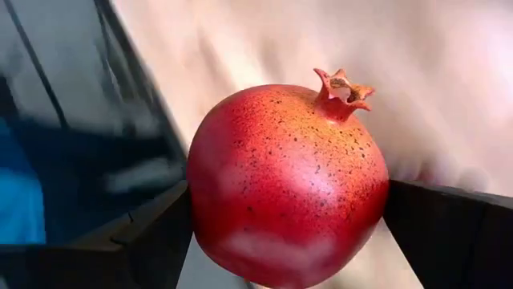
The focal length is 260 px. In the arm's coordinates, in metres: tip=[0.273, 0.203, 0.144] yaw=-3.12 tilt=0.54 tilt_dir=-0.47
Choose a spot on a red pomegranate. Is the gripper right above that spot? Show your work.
Red pomegranate: at (288, 185)
Spot straight below the gripper: (285, 189)
Gap right in the picture ≈ 0.012 m
Gap up in the picture ≈ 0.011 m
Picture right, in the arm's axes = (cos(yaw), sin(yaw)) = (cos(-3.12), sin(-3.12)) = (-1.000, -0.022)
Picture up, in the arm's axes = (-sin(yaw), cos(yaw)) = (0.022, -1.000)
Move = gap right · picture right + gap up · picture up = 0.012 · (-1.000, -0.022) + 0.011 · (0.022, -1.000) = (-0.012, -0.011) m
New position = tip + move = (0.273, 0.203) + (-0.012, -0.011) = (0.261, 0.192) m
Length of the move = √((-0.012)² + (-0.011)²) = 0.016 m
Lined up (within 0.02 m)? 0.016 < 0.02, so yes
